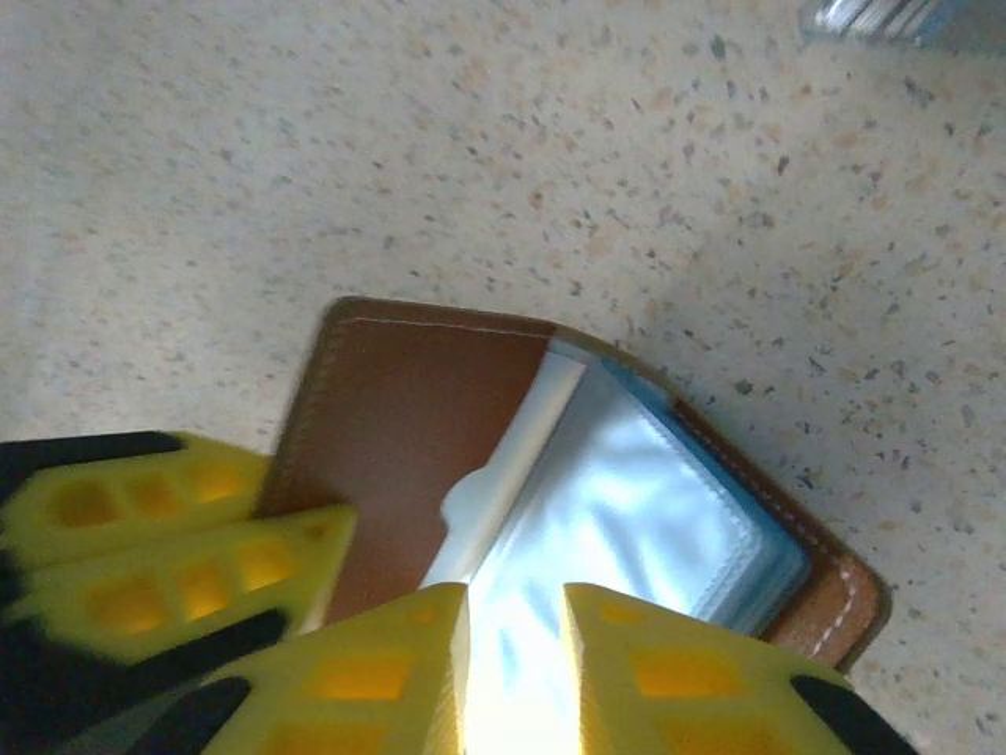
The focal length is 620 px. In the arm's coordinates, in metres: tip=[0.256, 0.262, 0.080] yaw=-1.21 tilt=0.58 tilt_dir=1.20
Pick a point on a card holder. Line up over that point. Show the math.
Card holder: at (414, 389)
Spot straight below the gripper: (602, 530)
Offset right in the picture ≈ -0.033 m
Offset up in the picture ≈ 0.031 m
Picture right, in the arm's axes = (cos(yaw), sin(yaw)) = (cos(-1.21), sin(-1.21)) = (0.353, -0.936)
Picture up, in the arm's axes = (-sin(yaw), cos(yaw)) = (0.936, 0.353)
Move = offset right × picture right + offset up × picture up = -0.033 × (0.353, -0.936) + 0.031 × (0.936, 0.353) = (0.017, 0.042) m
Goal = tip + move = (0.256, 0.262) + (0.017, 0.042) = (0.273, 0.304) m
Length of the move = √(0.017² + 0.042²) = 0.045 m
Lined up before moving (within 0.02 m)? 0.045 ≥ 0.02, so no
